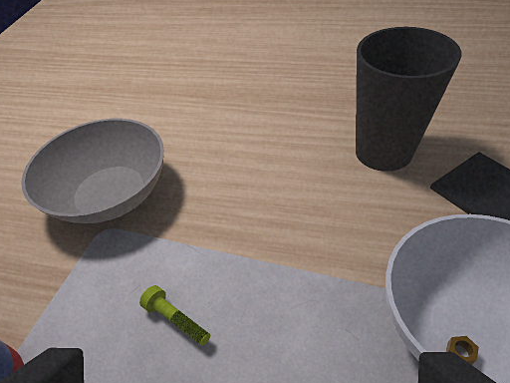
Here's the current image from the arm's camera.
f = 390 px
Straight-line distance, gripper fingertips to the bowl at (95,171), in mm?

329 millimetres.

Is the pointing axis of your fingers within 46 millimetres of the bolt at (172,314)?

No.

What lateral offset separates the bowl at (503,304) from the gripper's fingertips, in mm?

174 millimetres right.

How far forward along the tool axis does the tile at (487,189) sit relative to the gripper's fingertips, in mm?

218 millimetres.

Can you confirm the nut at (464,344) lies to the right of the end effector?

Yes.

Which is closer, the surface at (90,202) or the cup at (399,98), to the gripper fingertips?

The cup at (399,98).

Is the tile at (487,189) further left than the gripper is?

No.

